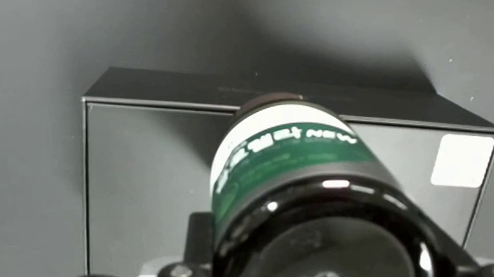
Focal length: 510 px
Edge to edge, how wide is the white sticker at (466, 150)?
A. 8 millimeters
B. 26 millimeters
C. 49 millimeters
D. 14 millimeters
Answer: B
